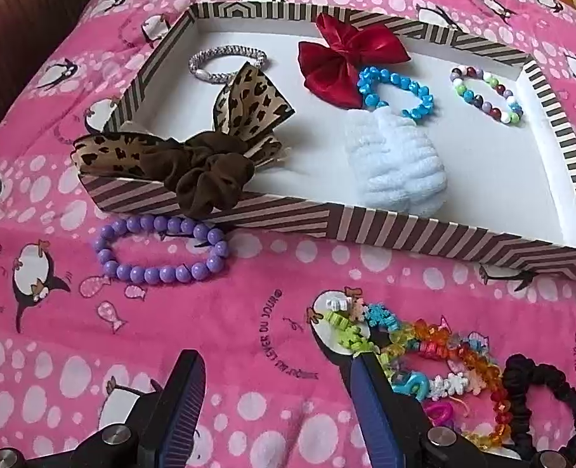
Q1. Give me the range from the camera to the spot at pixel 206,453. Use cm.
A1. 16.2

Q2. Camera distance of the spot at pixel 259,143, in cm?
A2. 24.9

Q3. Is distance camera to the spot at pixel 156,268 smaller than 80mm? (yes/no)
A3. No.

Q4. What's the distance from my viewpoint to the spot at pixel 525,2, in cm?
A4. 38.5

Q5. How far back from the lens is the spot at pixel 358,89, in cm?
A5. 28.5

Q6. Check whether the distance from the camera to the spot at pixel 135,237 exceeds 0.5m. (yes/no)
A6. No.

